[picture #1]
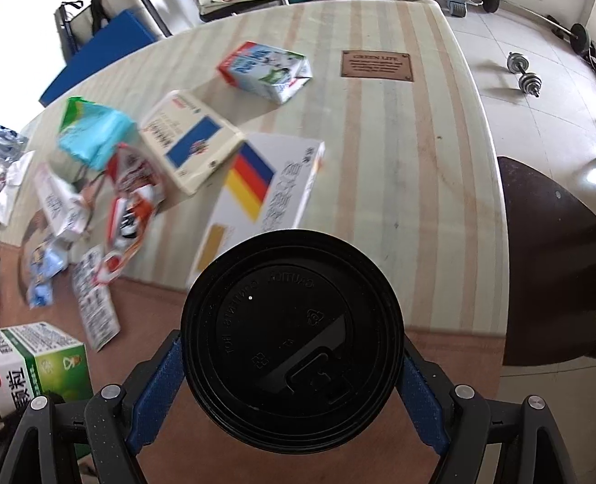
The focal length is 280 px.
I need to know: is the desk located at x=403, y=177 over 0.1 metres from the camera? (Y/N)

Y

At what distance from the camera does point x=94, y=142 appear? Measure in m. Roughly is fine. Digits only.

0.28

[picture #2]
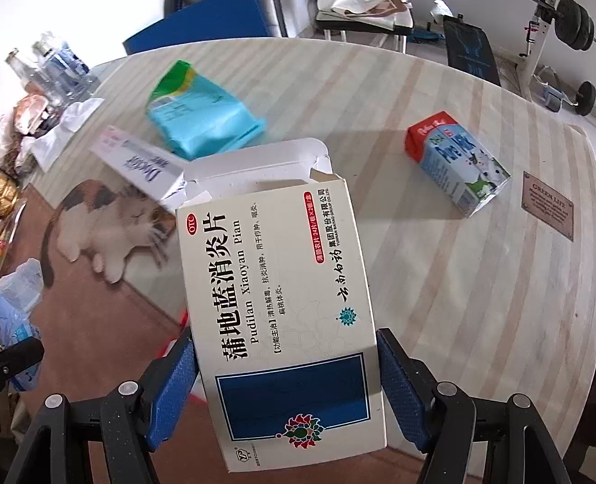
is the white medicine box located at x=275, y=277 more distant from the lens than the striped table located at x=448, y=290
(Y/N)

N

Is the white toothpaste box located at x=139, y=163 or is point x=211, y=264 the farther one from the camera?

white toothpaste box located at x=139, y=163

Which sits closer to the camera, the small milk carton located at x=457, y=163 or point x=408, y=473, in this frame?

point x=408, y=473

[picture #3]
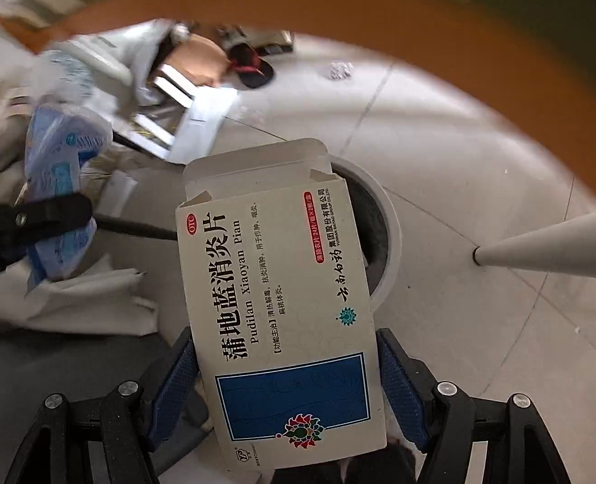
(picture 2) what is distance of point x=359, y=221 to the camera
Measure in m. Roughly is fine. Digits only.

0.23

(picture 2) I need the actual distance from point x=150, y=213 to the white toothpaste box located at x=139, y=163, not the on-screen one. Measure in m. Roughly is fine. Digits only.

0.06

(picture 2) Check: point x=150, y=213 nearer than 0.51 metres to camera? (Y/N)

Y

